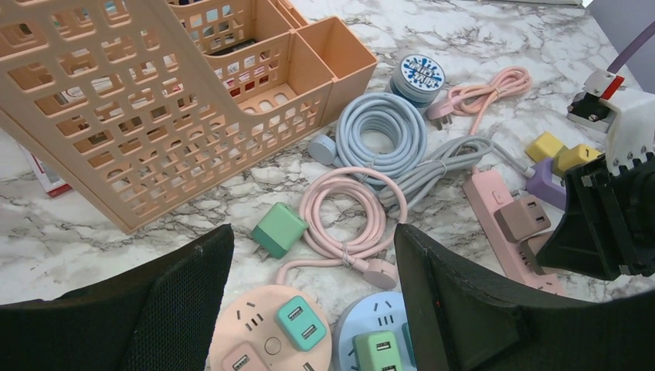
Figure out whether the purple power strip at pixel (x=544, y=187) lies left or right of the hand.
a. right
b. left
a
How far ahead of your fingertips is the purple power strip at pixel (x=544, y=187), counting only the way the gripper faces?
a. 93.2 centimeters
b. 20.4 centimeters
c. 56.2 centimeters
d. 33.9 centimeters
b
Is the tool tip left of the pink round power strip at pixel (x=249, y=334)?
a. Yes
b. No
b
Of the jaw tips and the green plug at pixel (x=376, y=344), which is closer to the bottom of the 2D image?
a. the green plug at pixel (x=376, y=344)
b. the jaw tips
a
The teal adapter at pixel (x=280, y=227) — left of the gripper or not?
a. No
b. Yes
b
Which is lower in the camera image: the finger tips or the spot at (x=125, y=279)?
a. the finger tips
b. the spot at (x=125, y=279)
b
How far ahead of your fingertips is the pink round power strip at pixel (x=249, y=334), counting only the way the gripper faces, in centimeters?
1.0 centimeters
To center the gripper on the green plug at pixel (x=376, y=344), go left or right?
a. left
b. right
b
